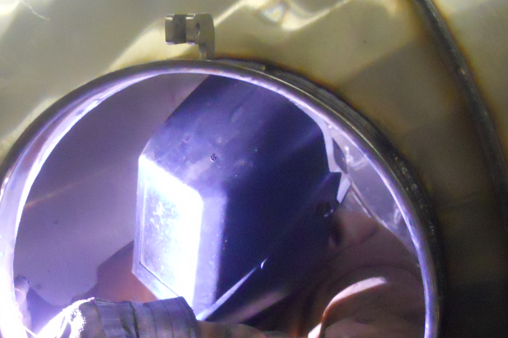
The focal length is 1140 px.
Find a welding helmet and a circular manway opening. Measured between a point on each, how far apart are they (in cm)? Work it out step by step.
Welding helmet: at (234, 200), depth ≈ 138.6 cm
Circular manway opening: at (202, 251), depth ≈ 140.8 cm
Offset across the image ≈ 7.3 cm
Depth offset = 140.8 − 138.6 = 2.2 cm
Straight-line distance = √(offset across the image² + depth offset²) = √(7.3² + 2.2²) = 7.6 cm
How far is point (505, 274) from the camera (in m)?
1.004
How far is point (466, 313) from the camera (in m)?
1.022
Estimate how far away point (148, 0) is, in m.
1.113
